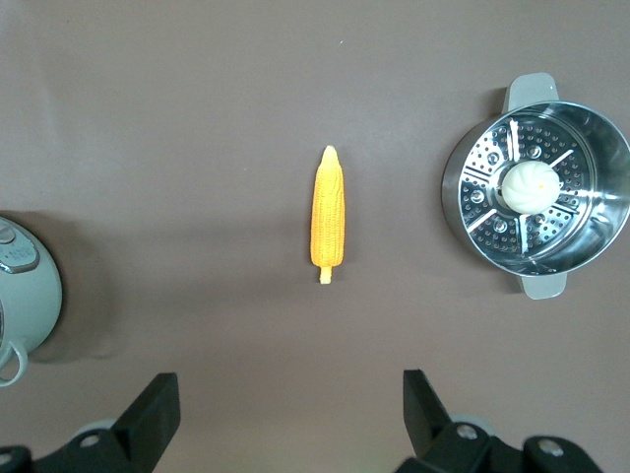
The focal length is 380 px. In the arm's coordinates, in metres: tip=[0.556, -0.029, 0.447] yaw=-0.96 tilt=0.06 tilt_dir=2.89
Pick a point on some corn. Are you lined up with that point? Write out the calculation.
Corn: at (327, 219)
Where the gripper would land: (320, 235)
Offset right in the image: about 0.010 m
Offset up in the image: about 0.023 m
Image right, in the arm's axes = (cos(yaw), sin(yaw)) = (cos(-0.96), sin(-0.96)) = (0.574, -0.819)
Image up, in the arm's axes = (-sin(yaw), cos(yaw)) = (0.819, 0.574)
Move = offset right * image right + offset up * image up = 0.010 * (0.574, -0.819) + 0.023 * (0.819, 0.574) = (0.025, 0.005) m
Target = tip + move = (0.556, -0.029) + (0.025, 0.005) = (0.581, -0.024) m
Distance to move = sqrt(0.025^2 + 0.005^2) = 0.025 m
Lined up (within 0.02 m)? 0.025 >= 0.02, so no
